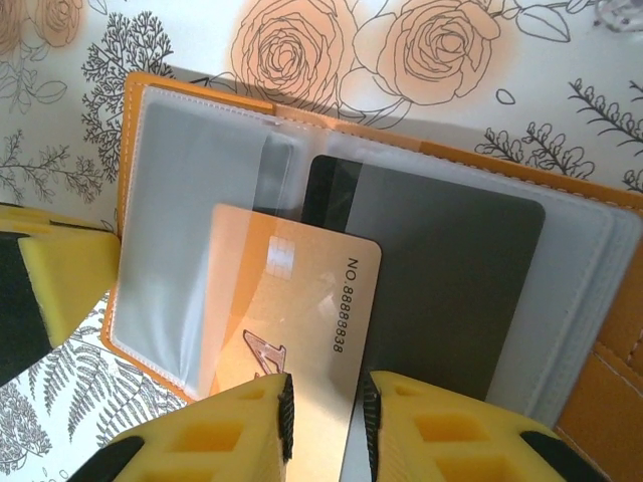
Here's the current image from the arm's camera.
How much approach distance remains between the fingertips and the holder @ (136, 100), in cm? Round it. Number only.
7
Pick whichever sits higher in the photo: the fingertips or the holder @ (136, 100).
The holder @ (136, 100).
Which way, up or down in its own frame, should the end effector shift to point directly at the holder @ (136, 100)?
up
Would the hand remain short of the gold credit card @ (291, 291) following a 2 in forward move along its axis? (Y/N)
N.
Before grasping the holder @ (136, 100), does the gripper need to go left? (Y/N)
Y.
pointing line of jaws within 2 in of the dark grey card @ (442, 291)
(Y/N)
Y.
